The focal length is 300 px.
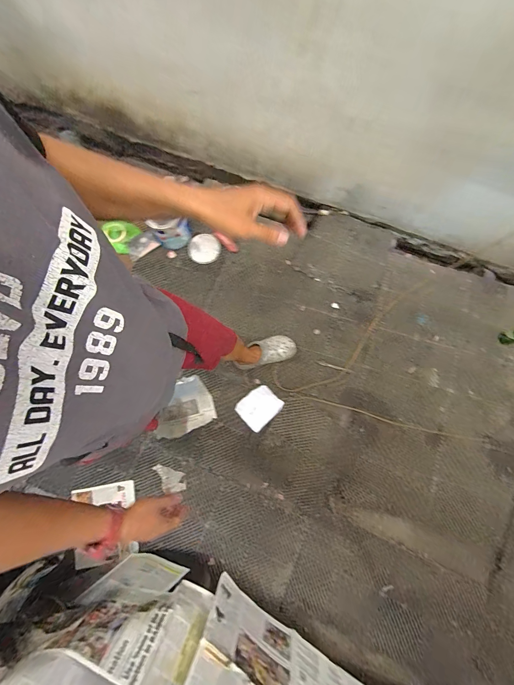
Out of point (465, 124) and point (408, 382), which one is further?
point (408, 382)

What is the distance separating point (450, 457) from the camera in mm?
1351

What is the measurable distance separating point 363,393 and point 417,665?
1.047 m

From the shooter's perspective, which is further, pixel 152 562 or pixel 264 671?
pixel 152 562

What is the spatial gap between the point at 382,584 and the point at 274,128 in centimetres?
194.2

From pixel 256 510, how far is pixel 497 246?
1.597m

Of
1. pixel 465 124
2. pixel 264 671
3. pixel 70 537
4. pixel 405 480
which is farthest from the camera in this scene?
pixel 405 480

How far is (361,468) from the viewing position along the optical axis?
1.324 metres

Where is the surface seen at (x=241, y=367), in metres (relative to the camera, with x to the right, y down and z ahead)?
(-0.074, 0.119, 1.426)

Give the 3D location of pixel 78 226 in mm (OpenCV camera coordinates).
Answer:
(-176, -114, 299)

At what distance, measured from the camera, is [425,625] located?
120.6 cm

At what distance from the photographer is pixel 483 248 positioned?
141.7cm

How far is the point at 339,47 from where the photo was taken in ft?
2.800

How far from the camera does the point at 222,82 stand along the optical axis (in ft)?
3.810

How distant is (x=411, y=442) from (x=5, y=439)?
4.874 feet

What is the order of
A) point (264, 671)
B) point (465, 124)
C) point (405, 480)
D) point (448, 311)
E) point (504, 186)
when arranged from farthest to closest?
point (448, 311)
point (405, 480)
point (504, 186)
point (465, 124)
point (264, 671)

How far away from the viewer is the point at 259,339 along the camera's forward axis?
4.840 feet

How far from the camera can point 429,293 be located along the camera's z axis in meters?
1.514

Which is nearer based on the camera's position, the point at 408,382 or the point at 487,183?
the point at 487,183

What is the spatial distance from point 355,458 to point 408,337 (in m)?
0.629

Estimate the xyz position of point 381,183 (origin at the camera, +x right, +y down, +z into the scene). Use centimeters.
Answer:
(53.8, -68.8, 131.6)

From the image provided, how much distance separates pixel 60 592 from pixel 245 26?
1947mm

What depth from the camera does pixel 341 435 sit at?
1366 mm
